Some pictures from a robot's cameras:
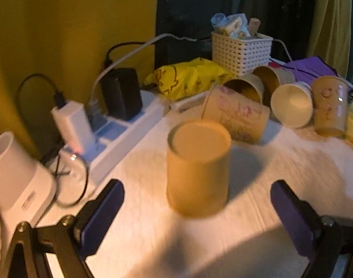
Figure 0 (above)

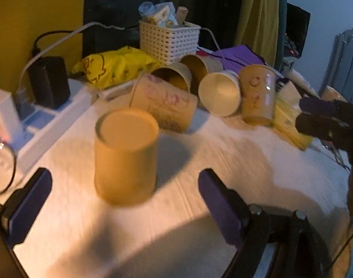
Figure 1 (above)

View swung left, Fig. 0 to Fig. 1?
No.
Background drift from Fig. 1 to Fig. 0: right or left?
Right.
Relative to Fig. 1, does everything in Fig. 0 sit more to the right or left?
Right.
